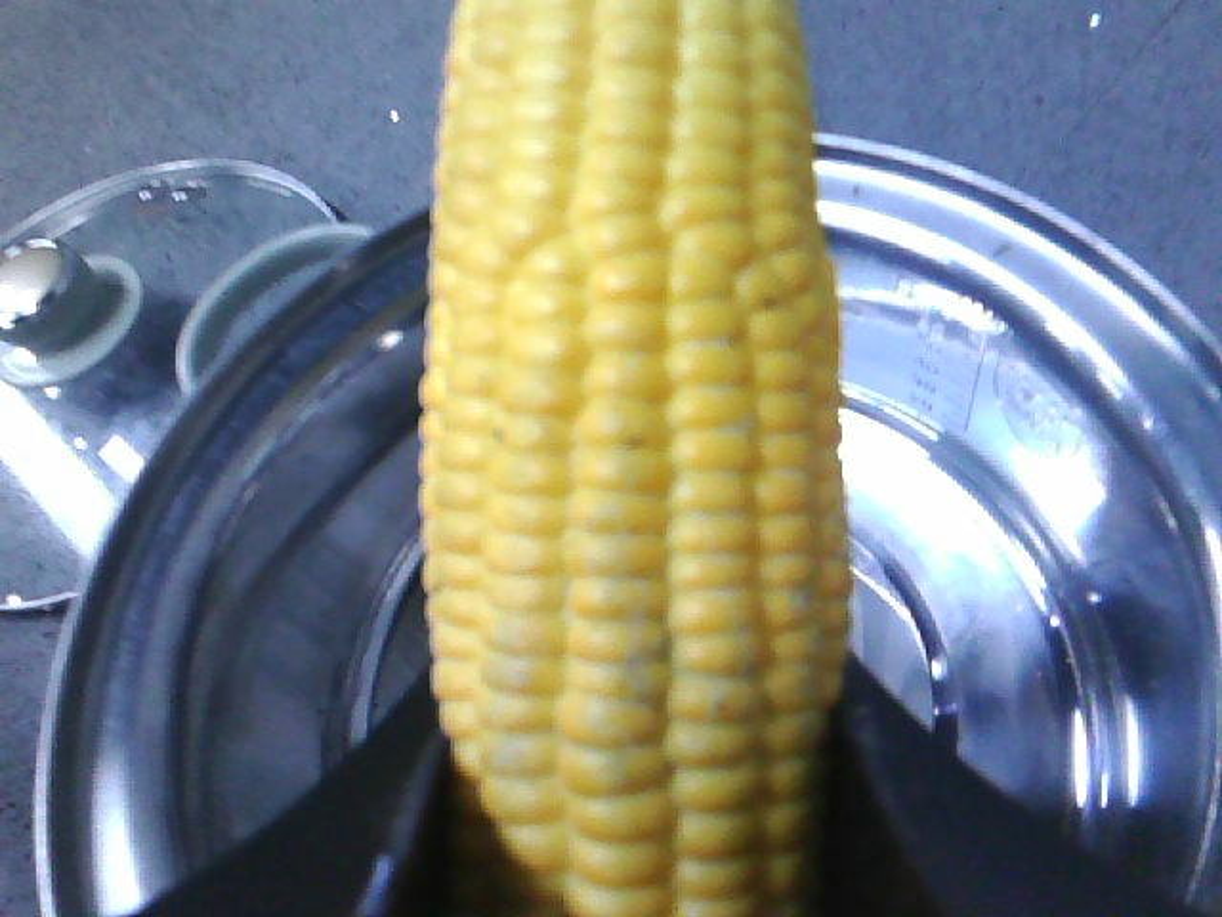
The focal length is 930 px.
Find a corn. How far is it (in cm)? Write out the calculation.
Pixel: (634, 497)
Opposite edges: (422, 458), (837, 458)
Span in the image = 837 − 422 = 415 px
True span ≈ 4.0 cm
Distance = focal length × true span / span in the image = 930 × 4.0 / 415 = 9.0 cm
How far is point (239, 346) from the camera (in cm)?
22.6
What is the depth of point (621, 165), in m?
0.084
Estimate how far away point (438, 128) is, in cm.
46.8
